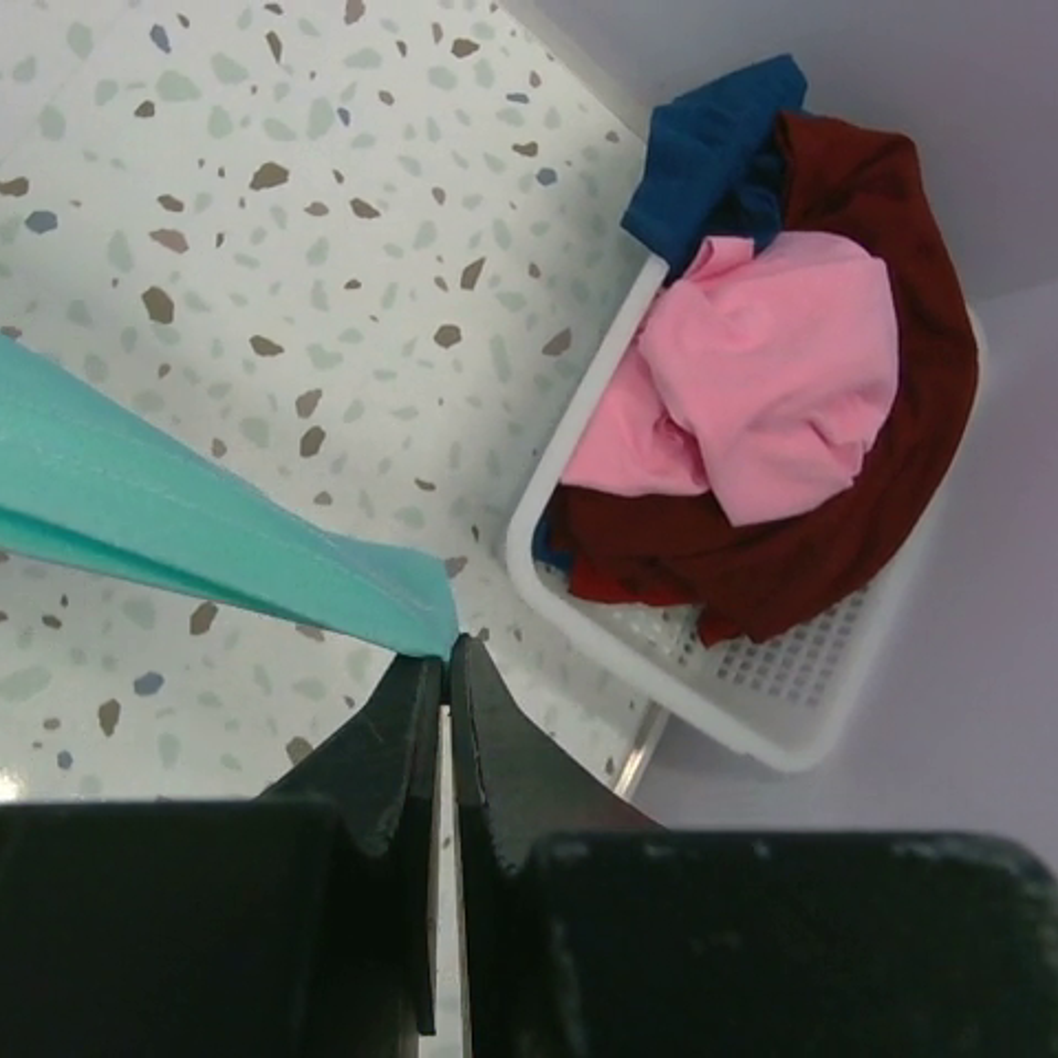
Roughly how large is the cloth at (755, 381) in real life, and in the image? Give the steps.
Actual size ≈ 16.6 cm
Opposite edges: (700, 493), (829, 235)
Size in the image = sqrt((829 - 700)^2 + (493 - 235)^2) = 288 px
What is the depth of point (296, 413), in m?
0.510
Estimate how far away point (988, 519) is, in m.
0.540
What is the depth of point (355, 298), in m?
0.525
